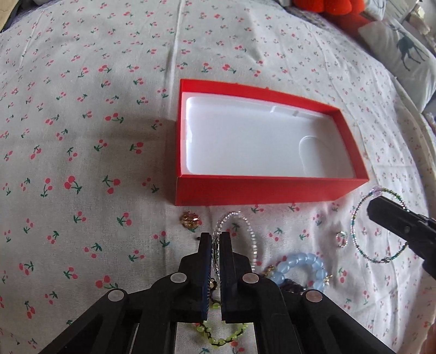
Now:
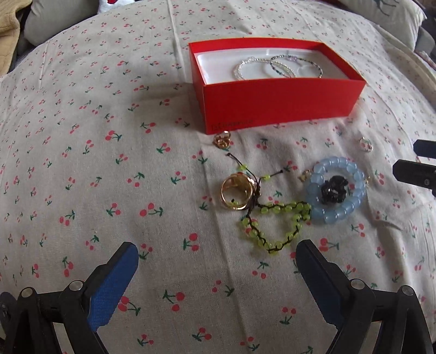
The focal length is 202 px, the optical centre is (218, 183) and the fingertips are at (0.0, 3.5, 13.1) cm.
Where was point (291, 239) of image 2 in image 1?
[234, 339]
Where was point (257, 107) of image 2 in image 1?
[238, 194]
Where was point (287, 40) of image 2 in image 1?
[299, 98]
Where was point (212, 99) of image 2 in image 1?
[187, 185]
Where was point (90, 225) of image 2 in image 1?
[48, 282]
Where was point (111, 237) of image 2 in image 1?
[69, 298]
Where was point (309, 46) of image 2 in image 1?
[322, 110]
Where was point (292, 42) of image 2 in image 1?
[304, 102]
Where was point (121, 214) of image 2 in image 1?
[78, 279]
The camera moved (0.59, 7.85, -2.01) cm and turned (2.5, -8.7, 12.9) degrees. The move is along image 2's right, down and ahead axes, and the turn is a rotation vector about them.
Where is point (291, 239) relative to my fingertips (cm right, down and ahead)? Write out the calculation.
Match in image 1: (234, 339)
Lens distortion: too large to triangulate
Estimated depth ≈ 14.2 cm
Right of the camera ≈ 5.5 cm
Down from the camera ≈ 4.3 cm
Offset = (right, down, depth) − fingertips = (5.5, 4.3, 14.2) − (0.0, 3.5, 13.1) = (5.5, 0.8, 1.1) cm
Between the fingers? no
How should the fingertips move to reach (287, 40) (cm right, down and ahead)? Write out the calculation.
Match in image 1: (299, 98)
Lens distortion: too large to triangulate
Estimated depth ≈ 19.2 cm
Right of the camera ≈ 8.5 cm
Down from the camera ≈ -17.6 cm
Offset = (right, down, depth) − fingertips = (8.5, -17.6, 19.2) − (0.0, 3.5, 13.1) = (8.5, -21.1, 6.1) cm
Between the fingers? no
